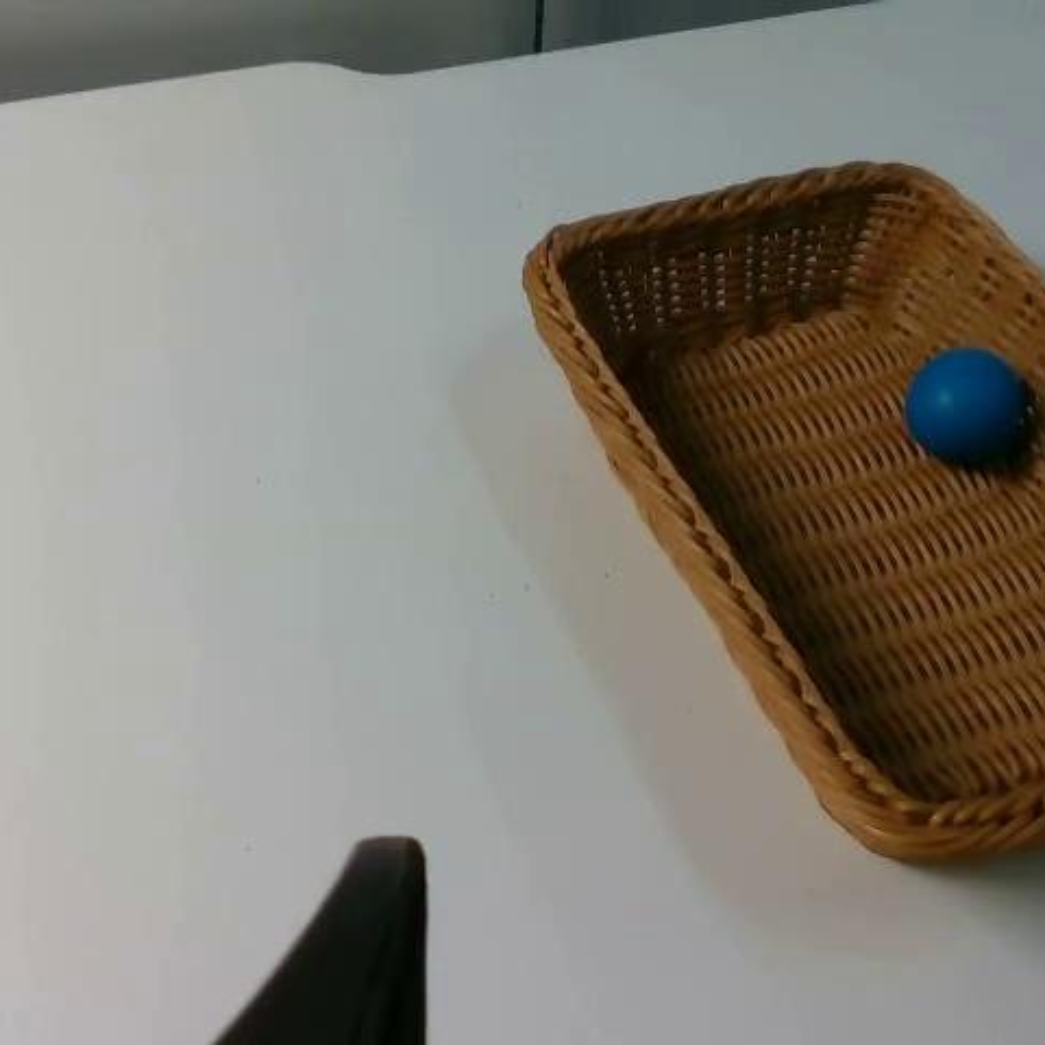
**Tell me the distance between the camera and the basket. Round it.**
43 cm.

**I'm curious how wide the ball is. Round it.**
5 cm.

